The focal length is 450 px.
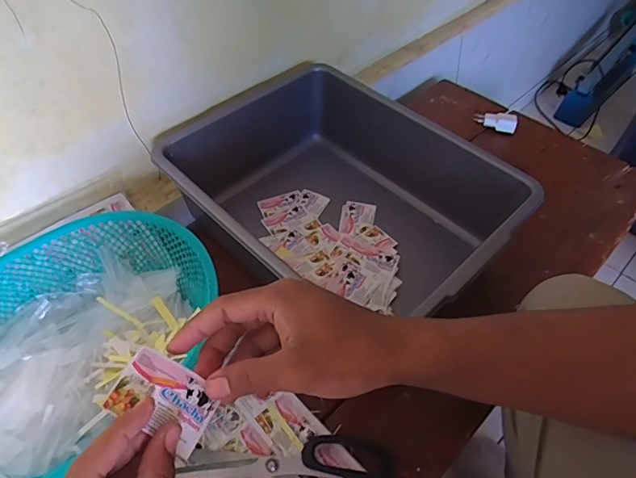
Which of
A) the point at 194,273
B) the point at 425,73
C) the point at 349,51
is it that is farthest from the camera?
the point at 425,73

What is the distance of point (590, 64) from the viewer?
1225mm

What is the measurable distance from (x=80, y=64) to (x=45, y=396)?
33.8 centimetres

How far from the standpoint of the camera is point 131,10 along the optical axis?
48.7cm

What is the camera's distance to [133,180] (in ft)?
1.990

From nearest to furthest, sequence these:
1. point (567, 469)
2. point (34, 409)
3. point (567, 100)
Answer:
point (567, 469), point (34, 409), point (567, 100)

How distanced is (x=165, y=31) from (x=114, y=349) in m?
0.362

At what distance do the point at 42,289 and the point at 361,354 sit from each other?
1.300 ft

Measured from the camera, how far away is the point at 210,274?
458 millimetres

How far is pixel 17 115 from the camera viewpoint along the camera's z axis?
0.461 metres

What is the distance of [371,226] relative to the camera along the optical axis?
0.633 metres

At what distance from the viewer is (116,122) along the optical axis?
0.548 m

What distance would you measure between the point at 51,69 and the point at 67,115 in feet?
0.167

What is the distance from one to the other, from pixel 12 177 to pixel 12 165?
0.046 ft

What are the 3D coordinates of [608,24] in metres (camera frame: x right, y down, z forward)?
(0.952, -0.703, 1.485)

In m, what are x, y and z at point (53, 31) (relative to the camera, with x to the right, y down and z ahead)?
(-0.263, -0.207, 0.450)

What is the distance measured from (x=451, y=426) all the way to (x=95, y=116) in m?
0.522

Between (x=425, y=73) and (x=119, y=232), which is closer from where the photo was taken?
(x=119, y=232)

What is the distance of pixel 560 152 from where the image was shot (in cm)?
73.1

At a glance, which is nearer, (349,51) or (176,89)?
(176,89)

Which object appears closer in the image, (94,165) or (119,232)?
(119,232)

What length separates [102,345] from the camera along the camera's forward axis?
18.35 inches

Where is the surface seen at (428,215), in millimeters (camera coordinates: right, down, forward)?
(159, -33, 648)
